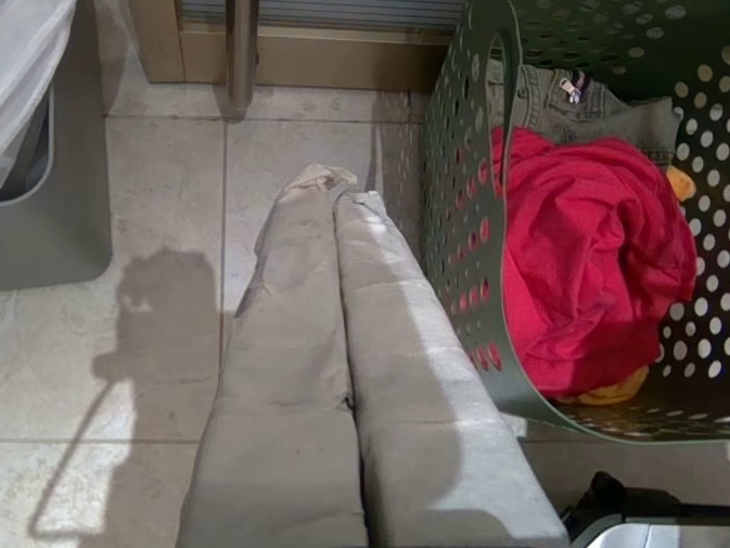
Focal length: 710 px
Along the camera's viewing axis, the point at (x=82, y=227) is 21.7 inches out.
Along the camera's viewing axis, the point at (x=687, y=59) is 27.0 inches out.
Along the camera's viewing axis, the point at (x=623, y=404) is 26.3 inches out.
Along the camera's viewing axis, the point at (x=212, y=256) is 29.4 inches out.
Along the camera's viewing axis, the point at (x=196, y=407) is 27.7 inches out.
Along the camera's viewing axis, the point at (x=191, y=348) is 28.2 inches out.
